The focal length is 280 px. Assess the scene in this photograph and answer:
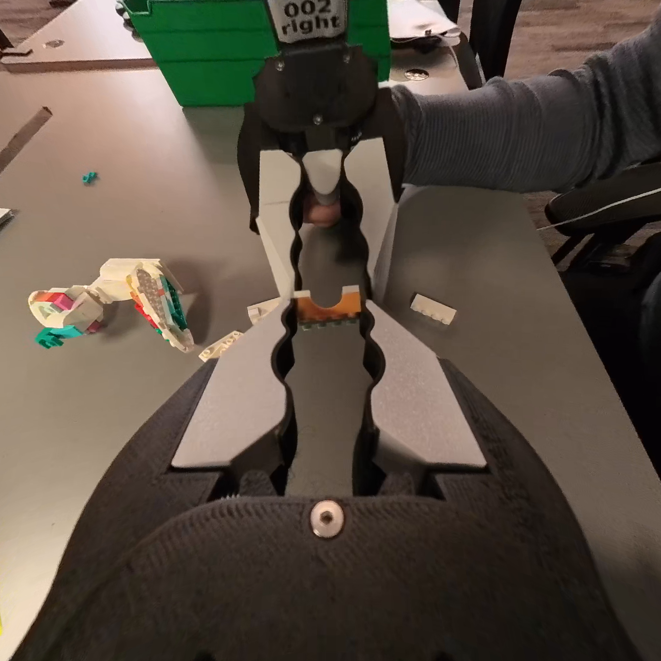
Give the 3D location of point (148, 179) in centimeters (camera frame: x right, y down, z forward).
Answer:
(-20.5, -17.0, 31.2)

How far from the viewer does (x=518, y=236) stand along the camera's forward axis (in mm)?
255

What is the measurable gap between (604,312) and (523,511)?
0.388 metres

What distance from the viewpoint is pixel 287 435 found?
0.236 feet

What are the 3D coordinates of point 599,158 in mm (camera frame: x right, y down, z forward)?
(249, -159, 257)

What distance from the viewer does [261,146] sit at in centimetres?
16.5

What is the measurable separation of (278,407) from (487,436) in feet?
0.178

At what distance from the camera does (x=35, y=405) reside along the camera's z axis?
19.5 centimetres

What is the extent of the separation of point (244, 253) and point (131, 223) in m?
0.129

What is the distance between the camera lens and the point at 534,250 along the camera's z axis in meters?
0.247

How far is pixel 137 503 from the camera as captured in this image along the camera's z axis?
0.183 feet

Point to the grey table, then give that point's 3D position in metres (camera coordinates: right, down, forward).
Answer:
(107, 214), at (-0.231, -0.120, 0.288)

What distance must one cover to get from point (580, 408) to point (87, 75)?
76.3cm

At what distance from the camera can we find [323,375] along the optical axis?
0.655ft

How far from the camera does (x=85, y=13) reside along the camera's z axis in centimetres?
56.0

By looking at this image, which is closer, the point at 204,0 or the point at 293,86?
the point at 293,86

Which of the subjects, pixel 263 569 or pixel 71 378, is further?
pixel 71 378

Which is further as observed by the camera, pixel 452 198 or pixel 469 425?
pixel 452 198
